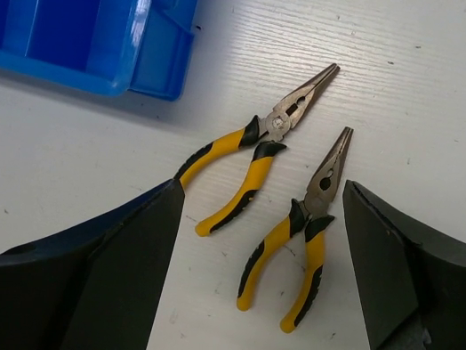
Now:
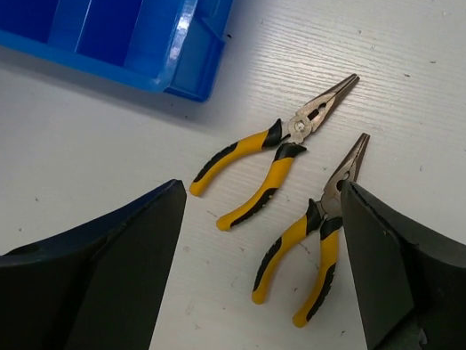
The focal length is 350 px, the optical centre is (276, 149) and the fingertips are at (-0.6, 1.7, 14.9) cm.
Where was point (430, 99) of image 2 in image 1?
[416, 87]
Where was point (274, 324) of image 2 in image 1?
[261, 330]
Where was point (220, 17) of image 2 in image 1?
[185, 8]
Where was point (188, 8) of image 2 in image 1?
[143, 0]
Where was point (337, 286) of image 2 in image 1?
[325, 288]
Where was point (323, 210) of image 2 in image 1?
[306, 210]
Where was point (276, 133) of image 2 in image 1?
[253, 131]
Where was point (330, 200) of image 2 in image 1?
[313, 200]
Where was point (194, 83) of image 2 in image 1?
[162, 81]
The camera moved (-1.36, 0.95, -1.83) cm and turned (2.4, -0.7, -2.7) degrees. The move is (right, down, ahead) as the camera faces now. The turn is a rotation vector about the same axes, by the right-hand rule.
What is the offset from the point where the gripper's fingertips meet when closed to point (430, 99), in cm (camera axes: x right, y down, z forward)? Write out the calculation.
Match in image 1: (416, 87)
Lens distortion: small
With the camera's turn undone = (416, 87) rotated by (-2.4, 0.7, 2.7) degrees = (423, 108)
Parallax in y = 108 - 99 = 9 px, too small to triangulate
Estimated depth ≈ 27.2 cm
Right of the camera = (x - centre x) · depth / focal length = (430 - 276) · 27.2 / 350 = 12.0 cm
Down from the camera = (y - centre y) · depth / focal length = (99 - 149) · 27.2 / 350 = -3.9 cm
Offset = (right, down, depth) - fingertips = (12.0, -3.9, 27.2) - (-0.6, 1.7, 14.9) = (12.6, -5.6, 12.3) cm
Between the fingers? no
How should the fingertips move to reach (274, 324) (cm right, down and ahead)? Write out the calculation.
Match in image 1: (261, 330)
Lens distortion: small
With the camera's turn undone = (261, 330) rotated by (-2.4, 0.7, 2.7) degrees = (256, 348)
Parallax in y = 348 - 324 = 24 px
Pixels from centre = 348 - 149 = 199 px
Depth = (focal length · move down - pixels from centre · move ahead) / parallax = (350 · 0.95 - 199 · (-1.83)) / 24 = (332.5 - (-364.17)) / 24 = 696.67 / 24 = 29.0 cm
Right of the camera = (x - centre x) · depth / focal length = (274 - 276) · 29.0 / 350 = -0.2 cm
Down from the camera = (y - centre y) · depth / focal length = (324 - 149) · 29.0 / 350 = 14.5 cm
Offset = (right, down, depth) - fingertips = (-0.2, 14.5, 29.0) - (-0.6, 1.7, 14.9) = (0.4, 12.8, 14.1) cm
Between the fingers? no
